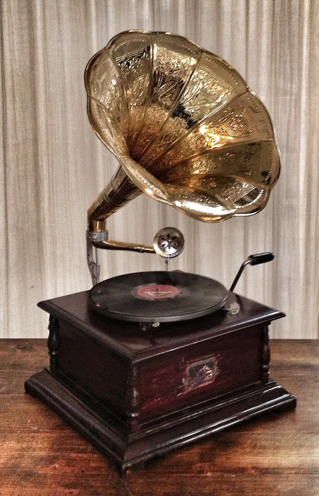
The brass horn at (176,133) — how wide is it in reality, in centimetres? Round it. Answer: I'd estimate 41 cm.
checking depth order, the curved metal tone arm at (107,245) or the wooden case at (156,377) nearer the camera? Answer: The wooden case is nearer the lens.
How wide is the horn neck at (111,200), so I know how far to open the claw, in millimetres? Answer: Around 46 mm across.
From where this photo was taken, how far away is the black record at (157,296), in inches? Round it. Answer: I'd estimate 57 in.
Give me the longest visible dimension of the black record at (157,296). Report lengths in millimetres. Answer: Maybe 248 mm.
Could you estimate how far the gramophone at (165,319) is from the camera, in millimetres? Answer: Roughly 1340 mm from the viewpoint.
